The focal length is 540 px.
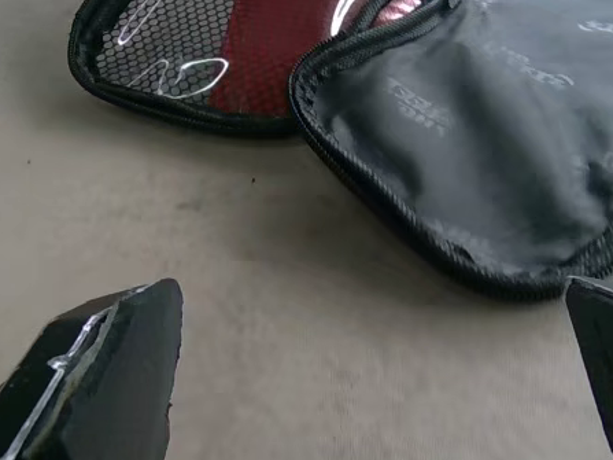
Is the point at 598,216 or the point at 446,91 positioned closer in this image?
the point at 598,216

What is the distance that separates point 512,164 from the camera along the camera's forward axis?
16.3cm

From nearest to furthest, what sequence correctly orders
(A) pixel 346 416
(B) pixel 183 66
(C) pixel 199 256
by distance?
(A) pixel 346 416 < (C) pixel 199 256 < (B) pixel 183 66

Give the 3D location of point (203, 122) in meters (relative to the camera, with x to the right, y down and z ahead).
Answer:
(-0.037, -0.038, 0.194)

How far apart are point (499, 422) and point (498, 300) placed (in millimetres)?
33

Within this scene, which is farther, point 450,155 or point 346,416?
point 450,155

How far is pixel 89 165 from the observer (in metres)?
0.188

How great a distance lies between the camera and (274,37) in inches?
8.21

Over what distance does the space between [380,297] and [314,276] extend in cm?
1.9

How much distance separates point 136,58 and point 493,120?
0.136 m

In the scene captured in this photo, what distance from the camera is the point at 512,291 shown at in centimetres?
13.8

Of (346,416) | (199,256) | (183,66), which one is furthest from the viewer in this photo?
(183,66)

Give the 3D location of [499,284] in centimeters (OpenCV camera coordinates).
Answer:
(5.0, 1.4, 13.9)

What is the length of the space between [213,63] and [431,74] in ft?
0.267

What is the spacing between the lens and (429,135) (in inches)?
6.78

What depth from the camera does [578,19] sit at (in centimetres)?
23.0

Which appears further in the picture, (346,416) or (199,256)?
(199,256)

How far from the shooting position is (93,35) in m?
0.214

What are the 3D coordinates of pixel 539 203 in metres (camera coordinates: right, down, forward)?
(0.066, -0.007, 0.152)

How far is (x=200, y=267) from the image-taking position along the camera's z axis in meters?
0.154

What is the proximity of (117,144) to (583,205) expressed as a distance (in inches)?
6.07

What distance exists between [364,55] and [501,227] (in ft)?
0.294

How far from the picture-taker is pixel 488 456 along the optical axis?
115 mm
